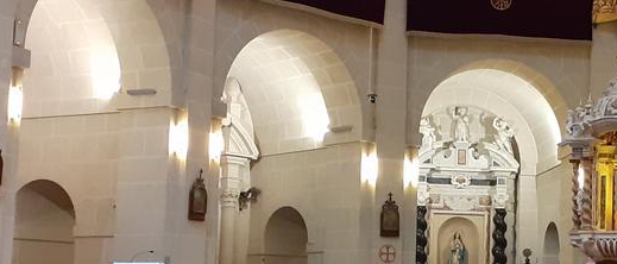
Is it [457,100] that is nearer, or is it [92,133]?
[92,133]

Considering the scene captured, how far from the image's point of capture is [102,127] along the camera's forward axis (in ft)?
64.4

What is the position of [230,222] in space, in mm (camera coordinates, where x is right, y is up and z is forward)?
(-1594, -1874, 24473)

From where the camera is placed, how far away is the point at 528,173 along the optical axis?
26.3 metres

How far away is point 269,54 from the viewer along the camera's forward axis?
2236 cm

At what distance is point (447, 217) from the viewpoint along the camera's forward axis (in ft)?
85.5

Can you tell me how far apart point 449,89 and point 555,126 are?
8.25 ft

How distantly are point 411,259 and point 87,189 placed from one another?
5.86m

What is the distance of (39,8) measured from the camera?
792 inches

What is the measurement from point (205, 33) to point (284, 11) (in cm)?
192

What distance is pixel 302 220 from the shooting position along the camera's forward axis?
24.0 m

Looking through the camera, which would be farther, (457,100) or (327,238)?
(457,100)

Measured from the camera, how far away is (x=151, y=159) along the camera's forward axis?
18704 mm

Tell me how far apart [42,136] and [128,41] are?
2.59m

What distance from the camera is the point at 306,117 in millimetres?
22991

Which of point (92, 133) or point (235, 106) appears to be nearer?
point (92, 133)

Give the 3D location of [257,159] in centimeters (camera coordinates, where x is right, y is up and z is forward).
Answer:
(-102, -57, 2429)

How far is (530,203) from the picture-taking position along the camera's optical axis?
26.1m

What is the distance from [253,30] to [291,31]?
909 millimetres

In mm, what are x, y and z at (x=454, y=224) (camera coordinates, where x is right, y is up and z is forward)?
(3276, -2062, 26211)

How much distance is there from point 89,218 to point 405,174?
226 inches
